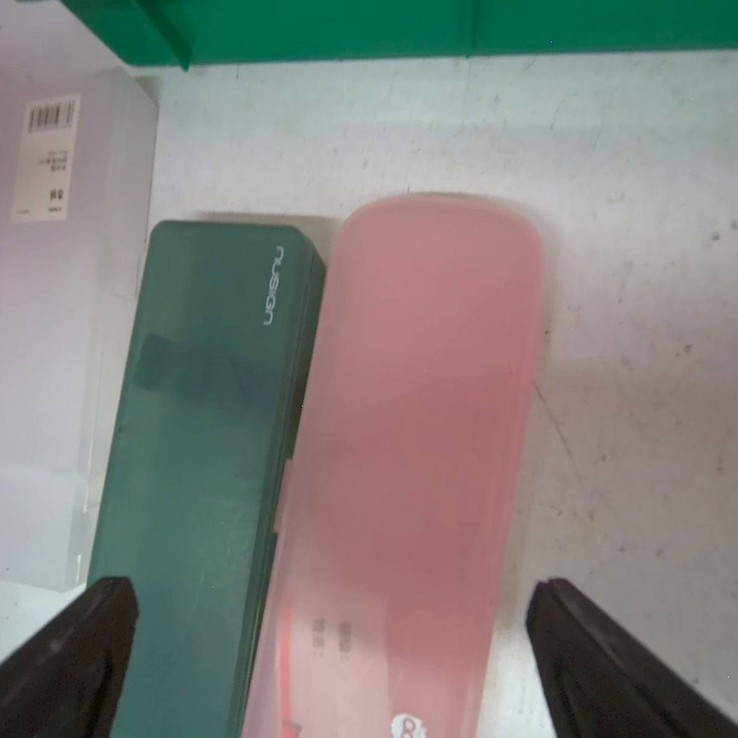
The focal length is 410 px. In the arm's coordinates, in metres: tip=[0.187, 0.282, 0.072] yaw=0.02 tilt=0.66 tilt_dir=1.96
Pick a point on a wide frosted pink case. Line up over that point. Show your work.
Wide frosted pink case: at (403, 470)
Where the gripper would land: (386, 548)
Error right in the image ≈ 0.006 m
Error up in the image ≈ 0.025 m
Image right, in the arm's axes = (cos(yaw), sin(yaw)) = (cos(0.02), sin(0.02)) = (1.000, 0.020)
Image up, in the arm's axes = (-sin(yaw), cos(yaw)) = (-0.020, 1.000)
Move = error right × image right + error up × image up = 0.006 × (1.000, 0.020) + 0.025 × (-0.020, 1.000) = (0.005, 0.025) m
Goal = tip + move = (0.187, 0.282) + (0.005, 0.025) = (0.192, 0.307) m
Distance to move = √(0.005² + 0.025²) = 0.025 m
Lined up before moving (within 0.02 m)? 0.025 ≥ 0.02, so no
